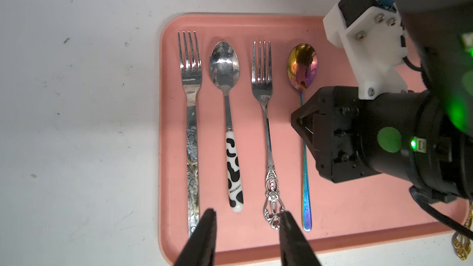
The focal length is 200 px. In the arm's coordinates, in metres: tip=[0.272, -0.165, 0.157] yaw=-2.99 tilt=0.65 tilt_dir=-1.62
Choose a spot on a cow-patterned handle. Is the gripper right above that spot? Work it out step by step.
Cow-patterned handle: pixel (234, 168)
Going straight down, the gripper lands at: (232, 173)
Offset right in the image ≈ 0.002 m
Offset up in the image ≈ 0.005 m
Image right, in the arm's axes = (cos(yaw), sin(yaw)) = (cos(-2.99), sin(-2.99)) = (-0.989, -0.151)
Image up, in the arm's axes = (-sin(yaw), cos(yaw)) = (0.151, -0.989)
Move = offset right · image right + offset up · image up = 0.002 · (-0.989, -0.151) + 0.005 · (0.151, -0.989) = (-0.001, -0.005) m
New position = tip + move = (0.272, -0.165) + (-0.001, -0.005) = (0.271, -0.170) m
Length of the move = √((-0.001)² + (-0.005)²) = 0.005 m
Lined up (within 0.02 m)? 0.005 < 0.02, so yes
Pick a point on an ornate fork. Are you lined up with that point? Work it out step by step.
Ornate fork: pixel (261, 84)
Going straight down, the gripper lands at: (232, 173)
Offset right in the image ≈ 0.036 m
Offset up in the image ≈ 0.099 m
Image right, in the arm's axes = (cos(yaw), sin(yaw)) = (cos(-2.99), sin(-2.99)) = (-0.989, -0.151)
Image up, in the arm's axes = (-sin(yaw), cos(yaw)) = (0.151, -0.989)
Move = offset right · image right + offset up · image up = 0.036 · (-0.989, -0.151) + 0.099 · (0.151, -0.989) = (-0.021, -0.103) m
New position = tip + move = (0.272, -0.165) + (-0.021, -0.103) = (0.251, -0.268) m
Length of the move = √((-0.021)² + (-0.103)²) = 0.105 m
Lined up (within 0.02 m)? 0.105 ≥ 0.02, so no
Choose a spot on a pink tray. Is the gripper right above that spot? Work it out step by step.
Pink tray: pixel (354, 209)
Going straight down, the gripper lands at: (232, 173)
Offset right in the image ≈ 0.152 m
Offset up in the image ≈ -0.046 m
Image right, in the arm's axes = (cos(yaw), sin(yaw)) = (cos(-2.99), sin(-2.99)) = (-0.989, -0.151)
Image up, in the arm's axes = (-sin(yaw), cos(yaw)) = (0.151, -0.989)
Move = offset right · image right + offset up · image up = 0.152 · (-0.989, -0.151) + (-0.046) · (0.151, -0.989) = (-0.157, 0.023) m
New position = tip + move = (0.272, -0.165) + (-0.157, 0.023) = (0.115, -0.142) m
Length of the move = √((-0.157)² + 0.023²) = 0.159 m
Lined up (within 0.02 m)? 0.159 ≥ 0.02, so no
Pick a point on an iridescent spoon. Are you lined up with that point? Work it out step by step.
Iridescent spoon: pixel (302, 65)
Going straight down, the gripper lands at: (232, 173)
Offset right in the image ≈ 0.082 m
Offset up in the image ≈ 0.116 m
Image right, in the arm's axes = (cos(yaw), sin(yaw)) = (cos(-2.99), sin(-2.99)) = (-0.989, -0.151)
Image up, in the arm's axes = (-sin(yaw), cos(yaw)) = (0.151, -0.989)
Move = offset right · image right + offset up · image up = 0.082 · (-0.989, -0.151) + 0.116 · (0.151, -0.989) = (-0.064, -0.127) m
New position = tip + move = (0.272, -0.165) + (-0.064, -0.127) = (0.208, -0.292) m
Length of the move = √((-0.064)² + (-0.127)²) = 0.142 m
Lined up (within 0.02 m)? 0.142 ≥ 0.02, so no
